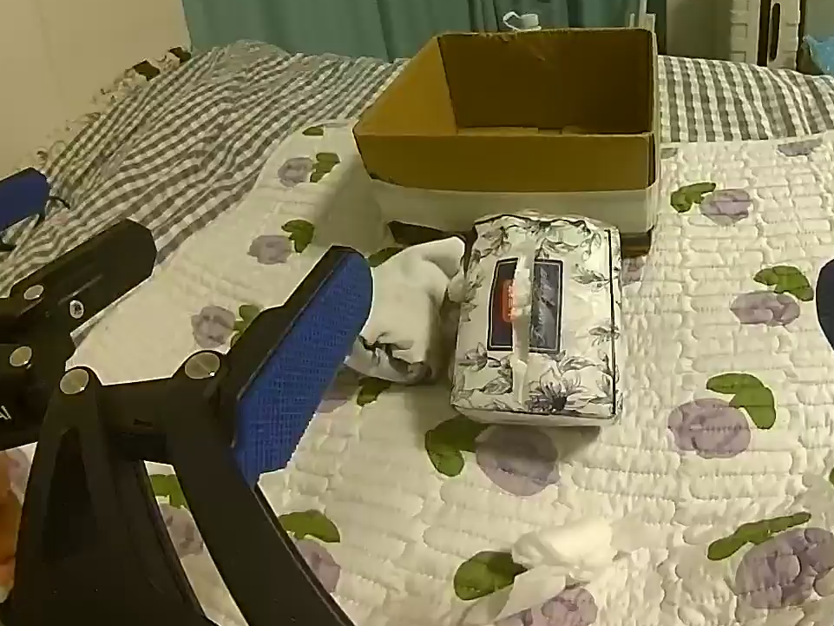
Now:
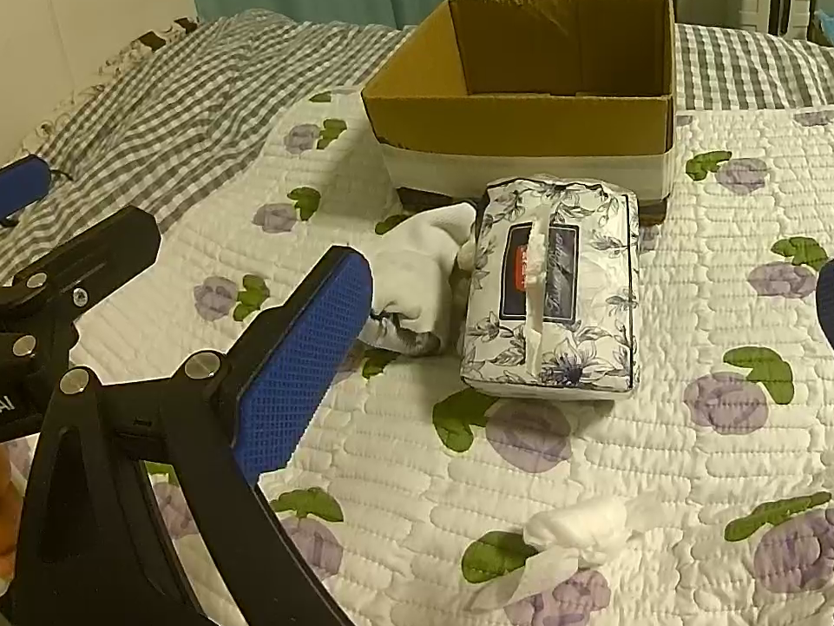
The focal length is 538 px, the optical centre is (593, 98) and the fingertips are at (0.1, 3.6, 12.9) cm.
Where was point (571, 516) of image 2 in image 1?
[558, 536]
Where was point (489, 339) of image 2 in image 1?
[477, 368]
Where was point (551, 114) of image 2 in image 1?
[537, 151]
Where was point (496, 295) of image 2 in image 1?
[484, 327]
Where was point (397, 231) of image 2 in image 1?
[390, 264]
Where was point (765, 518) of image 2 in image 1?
[746, 538]
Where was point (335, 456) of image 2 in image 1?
[331, 480]
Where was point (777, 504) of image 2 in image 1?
[758, 524]
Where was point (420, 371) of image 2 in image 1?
[412, 398]
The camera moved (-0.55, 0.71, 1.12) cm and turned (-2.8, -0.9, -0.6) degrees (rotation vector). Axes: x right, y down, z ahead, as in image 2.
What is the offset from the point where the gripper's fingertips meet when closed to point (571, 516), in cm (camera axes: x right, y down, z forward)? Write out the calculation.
Match in image 1: (558, 536)
Lens distortion: too large to triangulate
Estimated depth ≈ 16.9 cm
Right of the camera ≈ -0.9 cm
Down from the camera ≈ 17.0 cm
Offset = (right, down, depth) − fingertips = (-0.9, 17.0, 16.9) − (0.1, 3.6, 12.9) = (-1.0, 13.4, 4.0) cm
Is that point where the fingertips would close? no
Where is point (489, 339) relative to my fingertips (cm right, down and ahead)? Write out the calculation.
Match in image 1: (477, 368)
Lens distortion: too large to triangulate
Estimated depth ≈ 23.1 cm
Right of the camera ≈ -4.9 cm
Down from the camera ≈ 11.3 cm
Offset = (right, down, depth) − fingertips = (-4.9, 11.3, 23.1) − (0.1, 3.6, 12.9) = (-5.0, 7.7, 10.2) cm
Is that point where the fingertips would close? no
